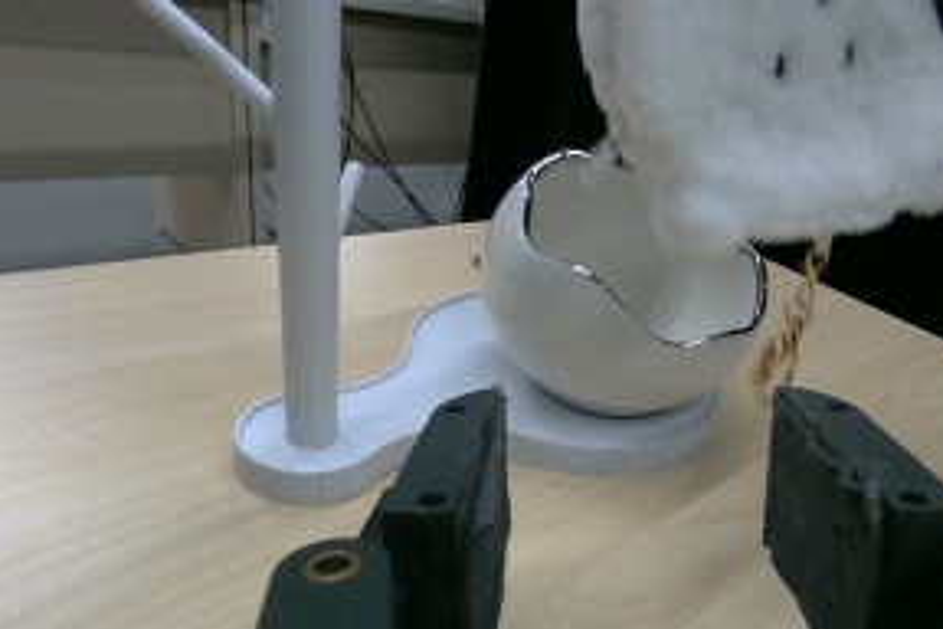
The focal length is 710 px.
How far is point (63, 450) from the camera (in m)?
0.269
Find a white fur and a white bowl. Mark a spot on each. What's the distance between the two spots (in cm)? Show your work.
White fur: pixel (774, 158), depth ≈ 21.5 cm
White bowl: pixel (623, 319), depth ≈ 28.2 cm
Offset across the image ≈ 5.9 cm
Depth offset = 28.2 − 21.5 = 6.7 cm
Distance = √(offset across the image² + depth offset²) = √(5.9² + 6.7²) = 8.9 cm
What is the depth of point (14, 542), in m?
0.228
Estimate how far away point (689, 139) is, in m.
0.206
